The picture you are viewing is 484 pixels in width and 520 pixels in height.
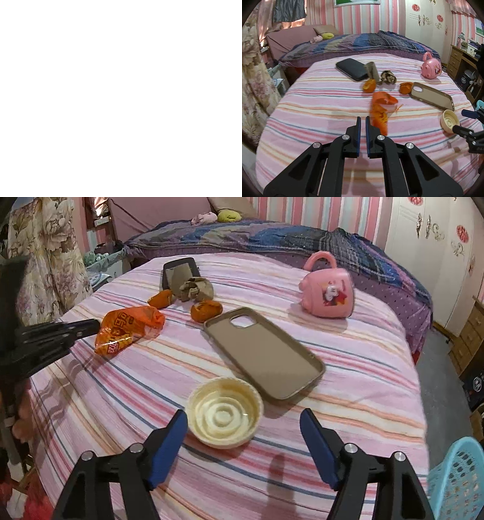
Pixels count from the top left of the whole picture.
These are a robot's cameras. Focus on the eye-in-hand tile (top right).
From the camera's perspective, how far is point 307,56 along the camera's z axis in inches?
33.28

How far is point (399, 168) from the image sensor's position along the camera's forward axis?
0.140ft

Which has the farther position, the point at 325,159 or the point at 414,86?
the point at 414,86

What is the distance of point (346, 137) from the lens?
7.7 cm

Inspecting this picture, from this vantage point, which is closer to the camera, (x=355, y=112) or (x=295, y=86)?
(x=355, y=112)

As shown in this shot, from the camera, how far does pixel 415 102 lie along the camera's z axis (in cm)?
20.9

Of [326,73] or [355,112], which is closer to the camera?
[355,112]

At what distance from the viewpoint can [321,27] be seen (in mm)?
1815

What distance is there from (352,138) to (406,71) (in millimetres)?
337

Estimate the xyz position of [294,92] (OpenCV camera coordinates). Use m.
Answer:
(-0.229, -0.014, 0.253)

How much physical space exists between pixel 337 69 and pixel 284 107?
9.52 inches

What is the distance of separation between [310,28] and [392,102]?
253.8 centimetres

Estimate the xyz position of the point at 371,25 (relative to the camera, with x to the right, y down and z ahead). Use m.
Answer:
(0.258, -2.020, 2.082)

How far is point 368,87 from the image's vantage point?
231 mm

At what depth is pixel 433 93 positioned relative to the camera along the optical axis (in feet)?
0.75

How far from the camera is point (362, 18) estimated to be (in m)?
1.96

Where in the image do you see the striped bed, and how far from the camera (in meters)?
(317,98), 0.230 meters

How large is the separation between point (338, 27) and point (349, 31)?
0.40 m

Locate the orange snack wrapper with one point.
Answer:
(380,111)
